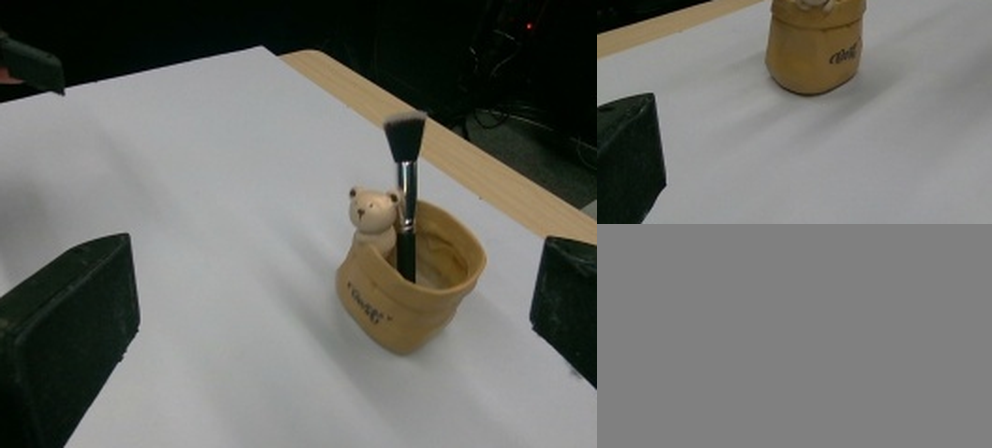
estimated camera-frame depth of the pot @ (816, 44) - 29.9 cm
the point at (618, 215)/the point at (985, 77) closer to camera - The point at (618, 215)
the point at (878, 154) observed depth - 26.8 cm
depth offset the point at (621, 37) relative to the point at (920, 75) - 10.8 cm
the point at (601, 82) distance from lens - 34.5 cm
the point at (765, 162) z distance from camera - 26.1 cm
